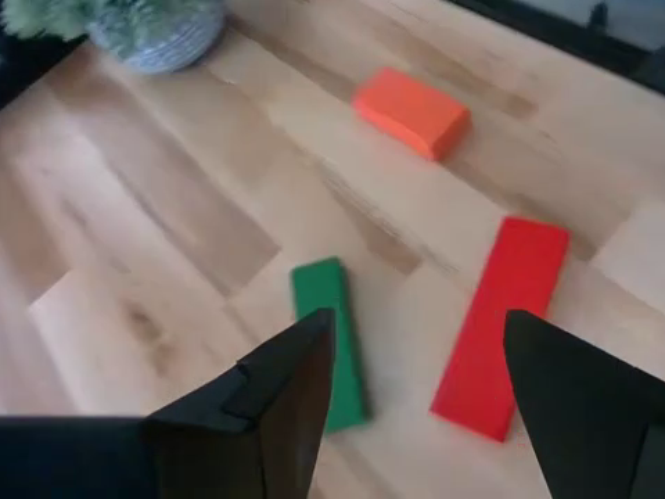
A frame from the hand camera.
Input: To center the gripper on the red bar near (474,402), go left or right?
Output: Right.
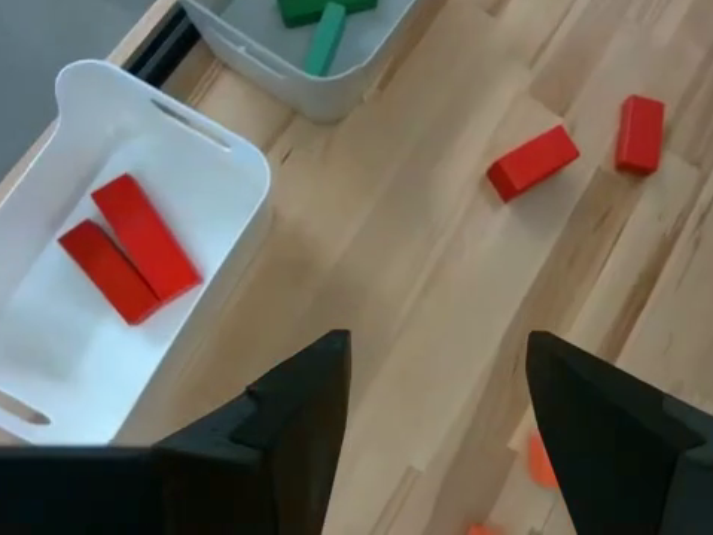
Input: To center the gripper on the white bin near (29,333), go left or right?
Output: Left.
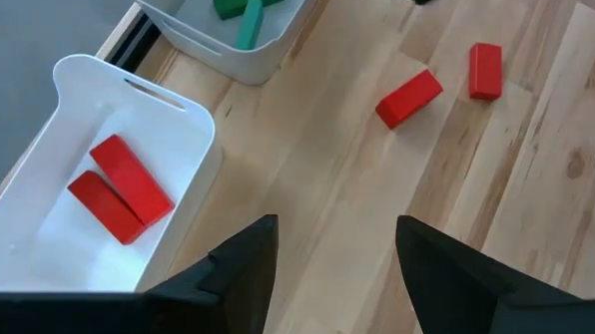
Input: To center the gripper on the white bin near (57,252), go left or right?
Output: Left.
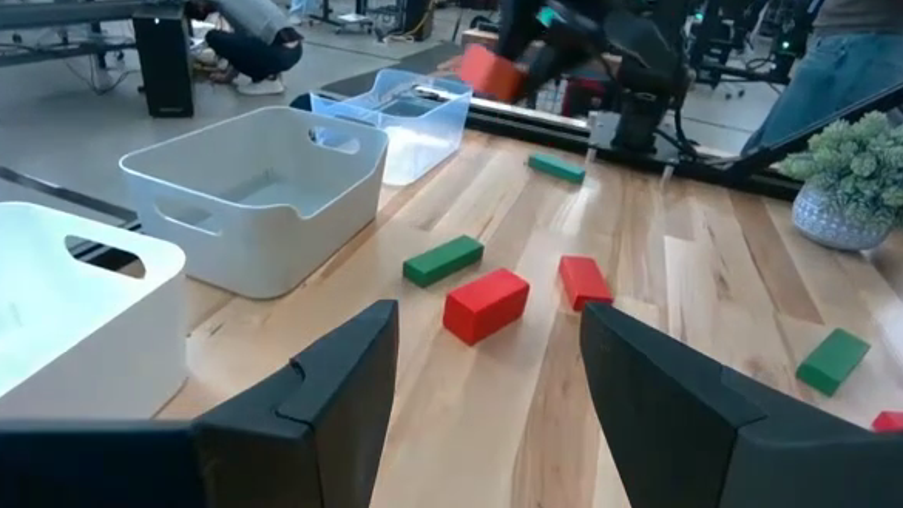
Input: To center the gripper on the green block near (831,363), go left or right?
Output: Right.
